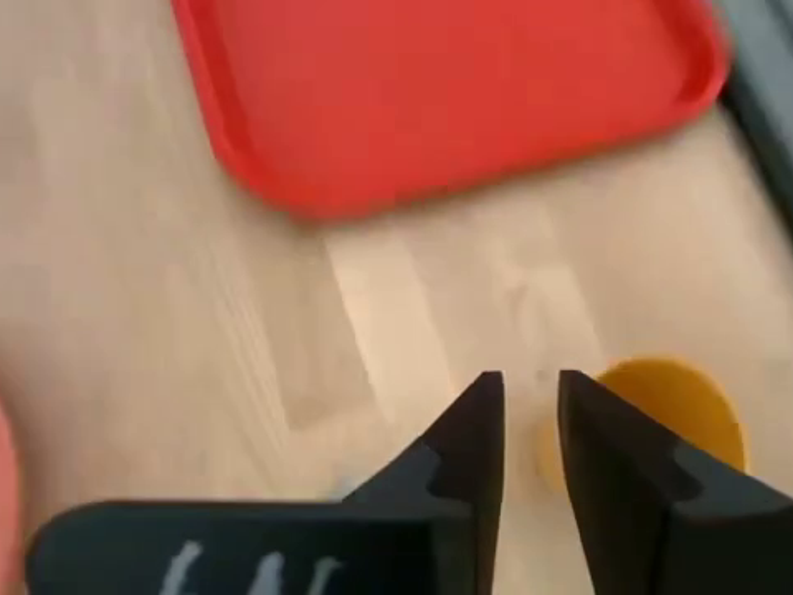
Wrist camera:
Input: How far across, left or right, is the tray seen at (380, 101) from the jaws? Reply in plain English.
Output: Close to 72 mm left.
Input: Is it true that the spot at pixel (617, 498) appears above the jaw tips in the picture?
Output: No.
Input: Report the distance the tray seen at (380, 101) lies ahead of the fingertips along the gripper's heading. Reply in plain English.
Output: 267 mm.
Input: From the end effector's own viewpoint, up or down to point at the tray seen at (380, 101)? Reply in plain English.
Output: Shift up, then it points at the tray seen at (380, 101).
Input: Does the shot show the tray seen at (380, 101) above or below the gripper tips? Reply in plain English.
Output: In the shot, the tray seen at (380, 101) is above the gripper tips.
